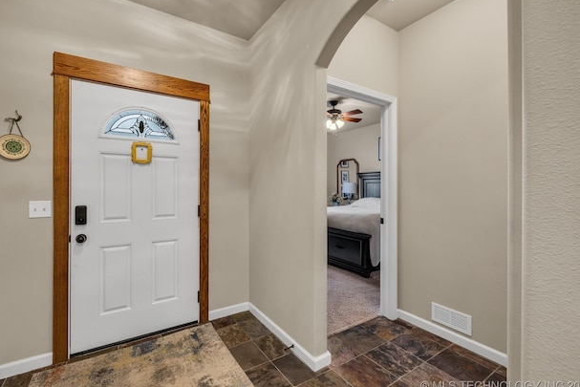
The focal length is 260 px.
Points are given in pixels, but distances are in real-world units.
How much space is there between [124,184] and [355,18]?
2.07m

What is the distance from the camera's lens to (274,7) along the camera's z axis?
2.24 meters

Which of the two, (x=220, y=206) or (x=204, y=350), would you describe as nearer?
(x=204, y=350)

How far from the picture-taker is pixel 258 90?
8.35 ft

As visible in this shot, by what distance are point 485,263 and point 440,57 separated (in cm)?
169

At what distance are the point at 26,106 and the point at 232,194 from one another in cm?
161

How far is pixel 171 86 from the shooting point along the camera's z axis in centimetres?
231

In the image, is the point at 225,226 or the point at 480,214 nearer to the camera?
the point at 480,214

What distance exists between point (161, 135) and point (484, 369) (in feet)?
9.91

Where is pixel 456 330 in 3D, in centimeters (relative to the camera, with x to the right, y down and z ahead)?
(133, 109, 211)

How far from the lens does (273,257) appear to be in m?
2.31

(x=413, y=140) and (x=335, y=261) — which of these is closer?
(x=413, y=140)

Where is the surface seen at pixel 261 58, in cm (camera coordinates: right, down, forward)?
(-27, -127, 249)

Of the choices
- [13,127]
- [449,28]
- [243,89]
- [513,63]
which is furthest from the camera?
[243,89]

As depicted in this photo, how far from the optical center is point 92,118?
202 centimetres

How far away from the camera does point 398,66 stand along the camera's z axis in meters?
2.55

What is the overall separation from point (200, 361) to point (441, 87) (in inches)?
112

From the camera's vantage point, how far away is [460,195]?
2.12 metres

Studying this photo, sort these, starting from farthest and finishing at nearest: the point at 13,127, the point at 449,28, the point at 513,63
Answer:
the point at 449,28
the point at 13,127
the point at 513,63

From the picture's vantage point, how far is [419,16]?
2.35 meters

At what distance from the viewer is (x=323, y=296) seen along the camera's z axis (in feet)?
6.08

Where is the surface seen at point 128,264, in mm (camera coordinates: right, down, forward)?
(-1320, 578, 2153)

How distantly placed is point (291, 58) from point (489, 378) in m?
2.60
